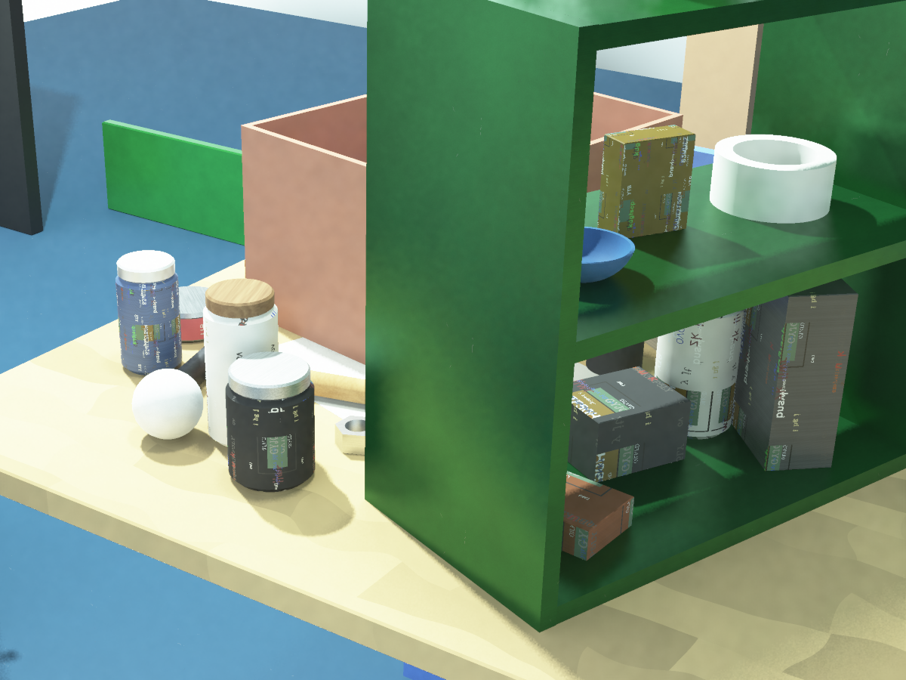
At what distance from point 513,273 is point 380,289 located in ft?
0.597

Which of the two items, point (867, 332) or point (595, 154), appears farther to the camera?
point (595, 154)

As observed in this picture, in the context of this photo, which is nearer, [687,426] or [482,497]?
[482,497]

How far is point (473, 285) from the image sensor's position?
43.28 inches

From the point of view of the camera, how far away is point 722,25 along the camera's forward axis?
102.1 centimetres

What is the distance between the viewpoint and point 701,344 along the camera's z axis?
4.418 ft

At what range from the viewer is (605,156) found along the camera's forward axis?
4.019 feet

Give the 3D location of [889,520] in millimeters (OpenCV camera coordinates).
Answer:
(388, 160, 1303)

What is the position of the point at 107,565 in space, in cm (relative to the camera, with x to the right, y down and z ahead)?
(-65.7, 42.8, 279.1)

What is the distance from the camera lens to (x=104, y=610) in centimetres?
266.1

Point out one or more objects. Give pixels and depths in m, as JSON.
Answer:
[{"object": "jar", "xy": [148, 312], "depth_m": 1.485}, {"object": "box", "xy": [626, 424], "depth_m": 1.304}]

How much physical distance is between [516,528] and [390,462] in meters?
0.170

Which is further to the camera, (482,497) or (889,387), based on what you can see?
(889,387)

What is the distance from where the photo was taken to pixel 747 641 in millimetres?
1134

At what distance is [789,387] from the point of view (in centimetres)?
130.8

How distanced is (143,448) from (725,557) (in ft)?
1.792

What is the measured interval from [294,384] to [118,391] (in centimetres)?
28.9

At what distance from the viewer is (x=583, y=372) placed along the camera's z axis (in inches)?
61.31
